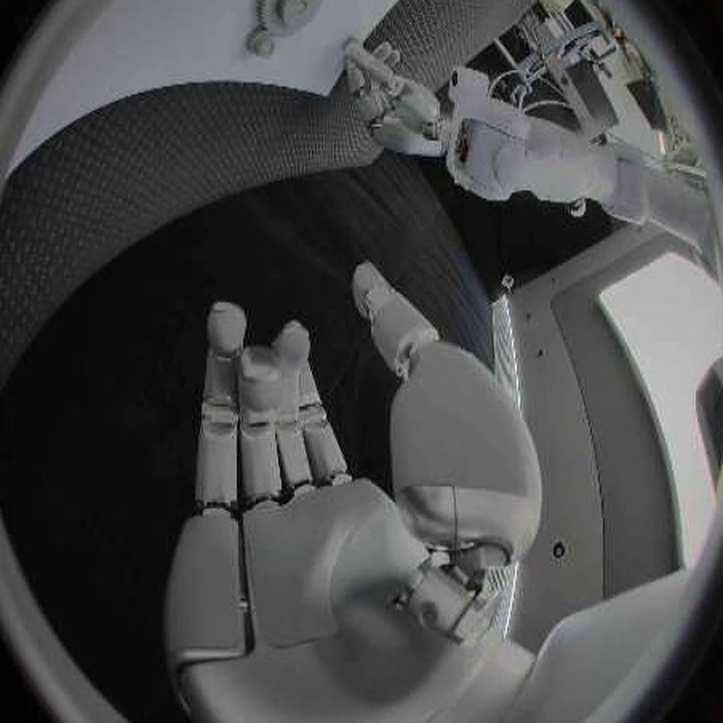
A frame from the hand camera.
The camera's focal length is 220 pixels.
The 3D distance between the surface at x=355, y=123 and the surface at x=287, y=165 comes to 7.0 in.
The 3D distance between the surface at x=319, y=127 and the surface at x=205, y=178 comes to 8.4 in.
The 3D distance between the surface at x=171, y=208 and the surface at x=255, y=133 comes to 5.2 in.
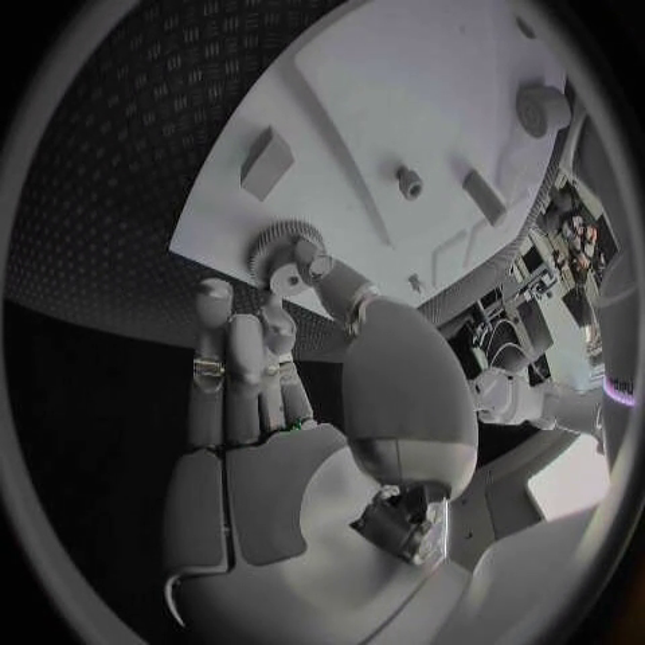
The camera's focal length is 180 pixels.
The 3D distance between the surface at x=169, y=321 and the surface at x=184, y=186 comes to 5.4 in.
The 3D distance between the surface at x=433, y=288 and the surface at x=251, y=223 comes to 12.6 in.
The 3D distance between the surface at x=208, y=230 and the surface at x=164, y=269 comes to 2.1 in.
